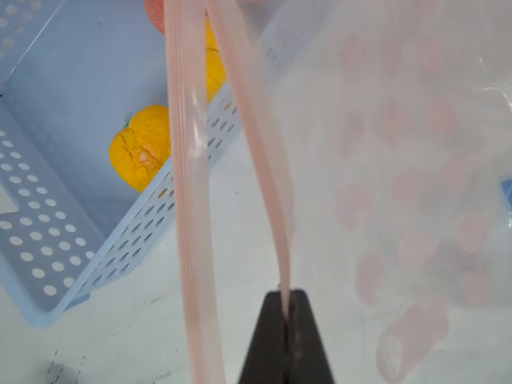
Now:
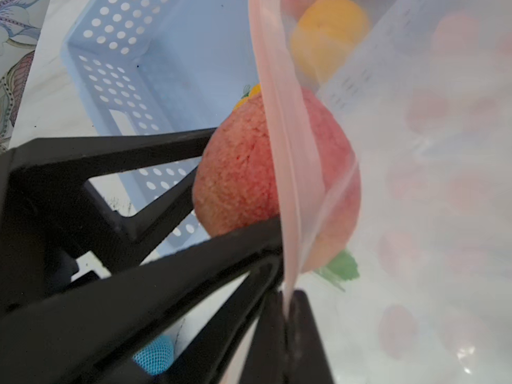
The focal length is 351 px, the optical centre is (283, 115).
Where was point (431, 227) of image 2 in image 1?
[323, 238]
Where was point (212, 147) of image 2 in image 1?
moved
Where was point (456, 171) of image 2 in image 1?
[342, 181]
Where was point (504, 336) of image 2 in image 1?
[392, 331]
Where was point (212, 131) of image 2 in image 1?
moved
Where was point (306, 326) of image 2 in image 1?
on the gripper
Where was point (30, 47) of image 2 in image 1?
out of view
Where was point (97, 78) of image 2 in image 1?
out of view
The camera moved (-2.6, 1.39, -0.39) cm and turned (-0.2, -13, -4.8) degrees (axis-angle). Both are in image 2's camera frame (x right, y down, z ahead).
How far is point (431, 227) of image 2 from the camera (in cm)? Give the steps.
Same point in image 1: (323, 238)
Lens distortion: small, but non-square pixels can throw off triangulation
Depth by eye ≈ 25.0 cm
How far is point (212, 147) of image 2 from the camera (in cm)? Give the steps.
Same point in image 1: it moved, so can't triangulate
Depth by eye ≈ 12.0 cm
